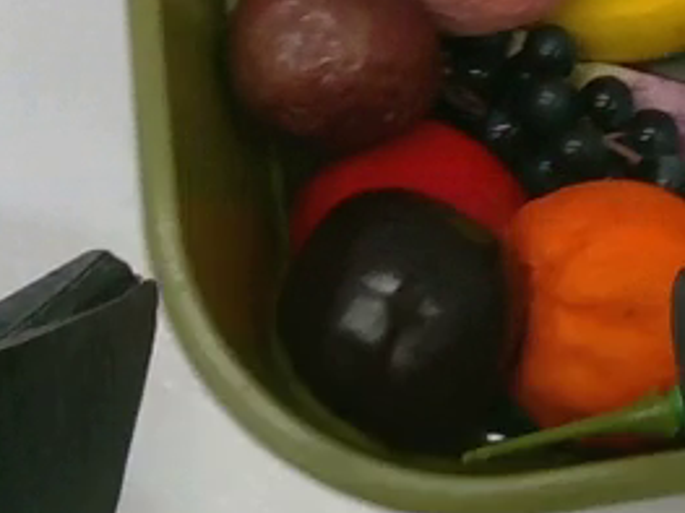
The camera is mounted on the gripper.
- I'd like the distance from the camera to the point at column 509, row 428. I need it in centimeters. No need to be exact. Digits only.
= 28
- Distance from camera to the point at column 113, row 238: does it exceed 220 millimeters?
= yes
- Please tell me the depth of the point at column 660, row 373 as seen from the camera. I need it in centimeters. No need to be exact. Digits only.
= 27
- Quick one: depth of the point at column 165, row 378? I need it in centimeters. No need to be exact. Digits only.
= 42
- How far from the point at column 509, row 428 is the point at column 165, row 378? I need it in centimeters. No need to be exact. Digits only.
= 18
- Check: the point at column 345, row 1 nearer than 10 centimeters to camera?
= no
